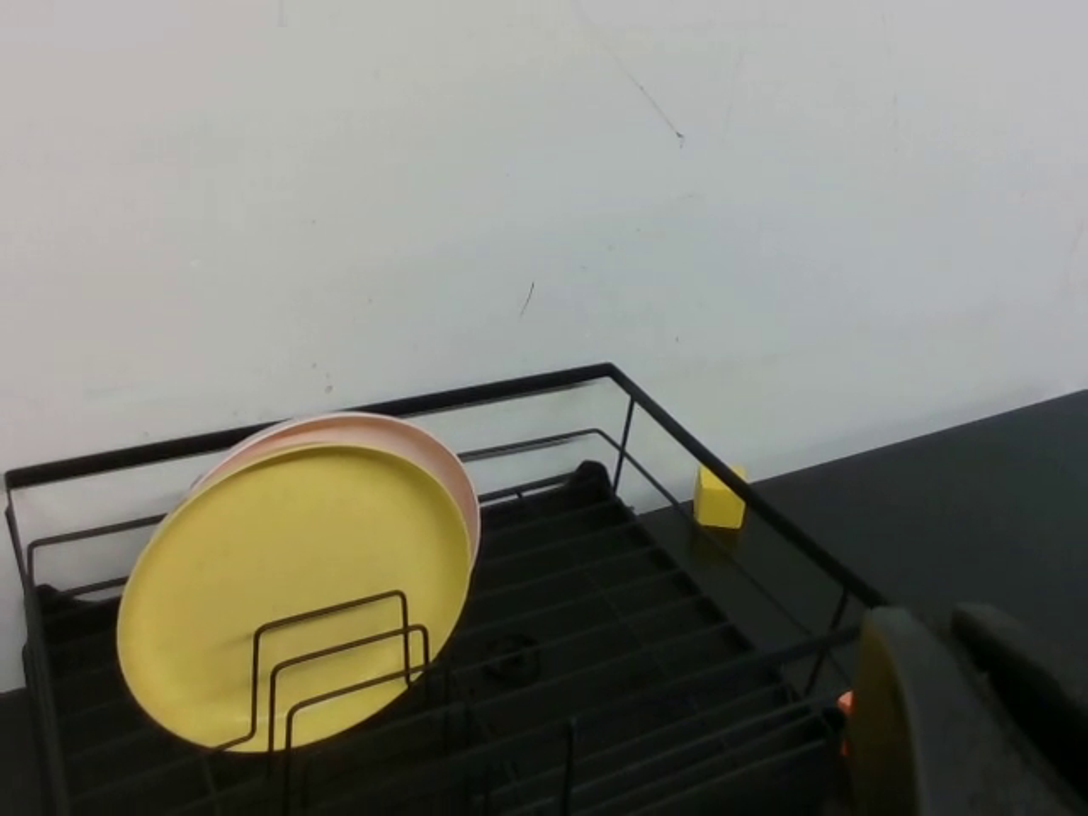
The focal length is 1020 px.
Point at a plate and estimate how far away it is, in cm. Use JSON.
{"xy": [311, 527], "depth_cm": 54.2}
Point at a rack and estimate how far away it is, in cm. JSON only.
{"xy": [636, 663], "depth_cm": 66.9}
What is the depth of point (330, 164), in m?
0.57
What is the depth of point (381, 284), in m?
0.63
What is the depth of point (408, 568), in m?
0.58
